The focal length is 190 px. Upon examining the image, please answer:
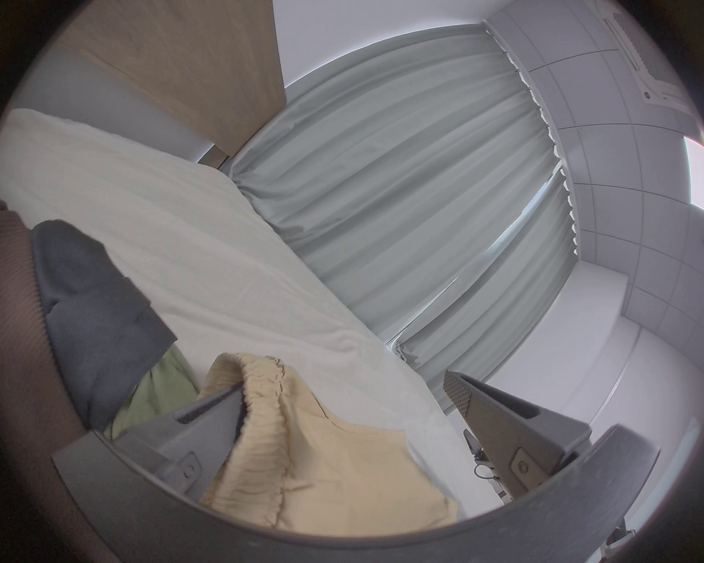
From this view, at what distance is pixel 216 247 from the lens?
1.038 ft

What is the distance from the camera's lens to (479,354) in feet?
4.89

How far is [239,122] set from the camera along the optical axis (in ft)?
1.86

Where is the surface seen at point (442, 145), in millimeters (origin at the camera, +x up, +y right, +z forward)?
(799, 533, 900)

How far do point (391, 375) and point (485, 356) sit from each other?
1382mm

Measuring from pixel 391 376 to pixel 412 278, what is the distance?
629mm

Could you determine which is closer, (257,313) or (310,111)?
(257,313)

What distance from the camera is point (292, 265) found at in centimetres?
73.8

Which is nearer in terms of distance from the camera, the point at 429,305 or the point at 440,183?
the point at 440,183

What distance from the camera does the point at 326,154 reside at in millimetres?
839

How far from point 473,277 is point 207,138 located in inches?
65.25

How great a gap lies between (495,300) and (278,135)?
6.079 ft

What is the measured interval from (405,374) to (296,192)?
3.781 ft

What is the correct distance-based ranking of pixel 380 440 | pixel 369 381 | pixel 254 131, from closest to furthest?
pixel 380 440, pixel 369 381, pixel 254 131

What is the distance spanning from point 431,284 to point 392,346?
510 mm

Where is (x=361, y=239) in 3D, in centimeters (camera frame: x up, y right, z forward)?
(22.7, 5.5, 102.2)

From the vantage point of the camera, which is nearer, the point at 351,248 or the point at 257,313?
the point at 257,313

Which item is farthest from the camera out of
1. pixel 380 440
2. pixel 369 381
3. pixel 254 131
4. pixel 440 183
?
pixel 440 183

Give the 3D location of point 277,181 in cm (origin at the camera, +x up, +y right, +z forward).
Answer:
(49.0, -36.5, 83.5)

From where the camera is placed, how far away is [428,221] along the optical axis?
3.419 ft

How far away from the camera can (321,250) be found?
3.289 feet

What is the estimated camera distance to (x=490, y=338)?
1.46 metres

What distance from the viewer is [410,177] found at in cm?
96.8
